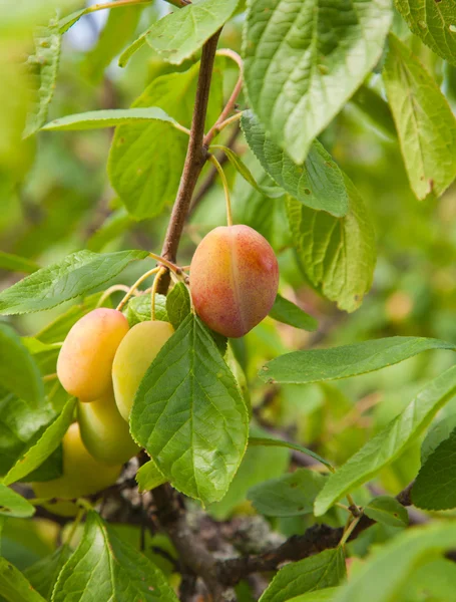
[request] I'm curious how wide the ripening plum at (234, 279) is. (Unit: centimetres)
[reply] 3.3 centimetres wide.
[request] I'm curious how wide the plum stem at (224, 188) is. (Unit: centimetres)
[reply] 0.2 centimetres wide.
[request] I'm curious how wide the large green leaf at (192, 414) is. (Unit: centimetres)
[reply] 4.3 centimetres wide.
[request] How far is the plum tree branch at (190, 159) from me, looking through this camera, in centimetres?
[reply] About 40.4 centimetres from the camera.
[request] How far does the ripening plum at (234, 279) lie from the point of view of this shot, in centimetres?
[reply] Roughly 39.1 centimetres.
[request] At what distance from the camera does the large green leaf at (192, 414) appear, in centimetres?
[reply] The large green leaf at (192, 414) sits about 38.5 centimetres away.
